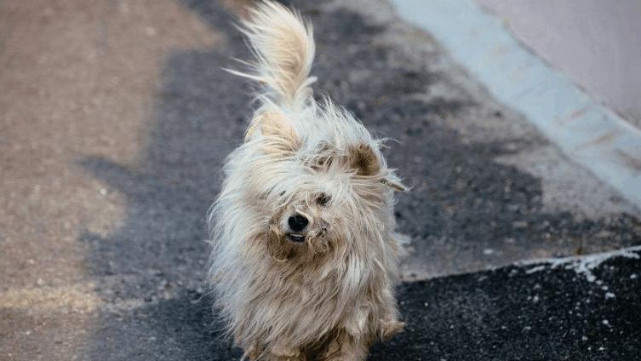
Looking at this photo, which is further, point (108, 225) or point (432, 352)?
point (108, 225)

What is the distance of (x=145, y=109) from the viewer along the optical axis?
7812mm

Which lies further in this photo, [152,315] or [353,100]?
[353,100]

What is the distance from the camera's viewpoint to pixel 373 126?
734 centimetres

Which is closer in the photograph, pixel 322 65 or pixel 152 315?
pixel 152 315

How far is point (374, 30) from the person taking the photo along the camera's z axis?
9.11 meters

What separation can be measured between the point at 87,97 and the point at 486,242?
3753 millimetres

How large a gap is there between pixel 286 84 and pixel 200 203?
1695mm

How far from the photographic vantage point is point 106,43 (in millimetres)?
8992

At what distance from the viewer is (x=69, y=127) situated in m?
7.41

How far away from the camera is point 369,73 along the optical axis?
8258 millimetres

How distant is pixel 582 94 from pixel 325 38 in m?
3.04

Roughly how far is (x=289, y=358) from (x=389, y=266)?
1.94ft

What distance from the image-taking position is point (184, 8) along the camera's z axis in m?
9.80

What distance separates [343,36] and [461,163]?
2737mm

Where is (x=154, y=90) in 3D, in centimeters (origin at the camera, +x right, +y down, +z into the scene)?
(-137, -74, 815)

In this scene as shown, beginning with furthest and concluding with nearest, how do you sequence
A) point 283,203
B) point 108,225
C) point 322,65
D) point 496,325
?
point 322,65 > point 108,225 > point 496,325 > point 283,203

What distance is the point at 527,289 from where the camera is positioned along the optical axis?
4.99m

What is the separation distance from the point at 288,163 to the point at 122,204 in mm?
2506

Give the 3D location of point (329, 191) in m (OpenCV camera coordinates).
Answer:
(0.04, 0.04, 4.02)

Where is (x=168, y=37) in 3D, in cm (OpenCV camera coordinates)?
(-141, -134, 917)

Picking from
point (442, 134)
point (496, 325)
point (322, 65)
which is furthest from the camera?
point (322, 65)

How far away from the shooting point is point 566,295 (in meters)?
4.82
